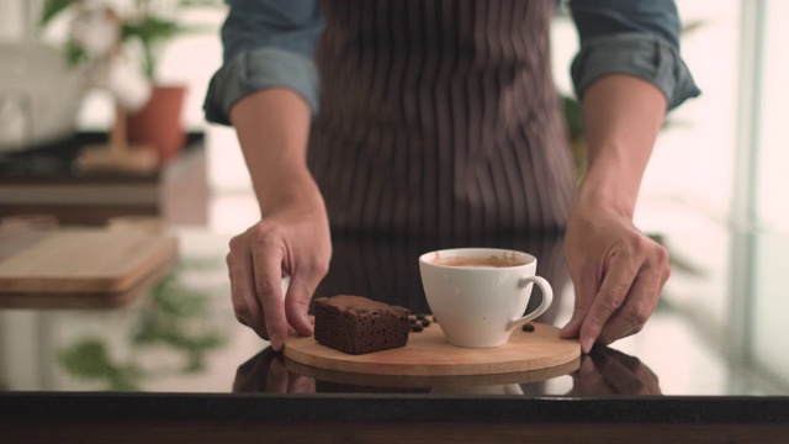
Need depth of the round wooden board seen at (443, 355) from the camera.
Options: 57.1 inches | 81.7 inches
57.1 inches
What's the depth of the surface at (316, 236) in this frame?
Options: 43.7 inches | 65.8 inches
65.8 inches
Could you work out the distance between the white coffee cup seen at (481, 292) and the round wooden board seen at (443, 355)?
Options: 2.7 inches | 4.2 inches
2.7 inches
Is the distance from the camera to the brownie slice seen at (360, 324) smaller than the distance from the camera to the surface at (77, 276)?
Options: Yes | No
Yes
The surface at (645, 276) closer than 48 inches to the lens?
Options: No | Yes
No
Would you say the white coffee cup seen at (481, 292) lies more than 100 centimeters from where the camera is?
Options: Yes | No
Yes
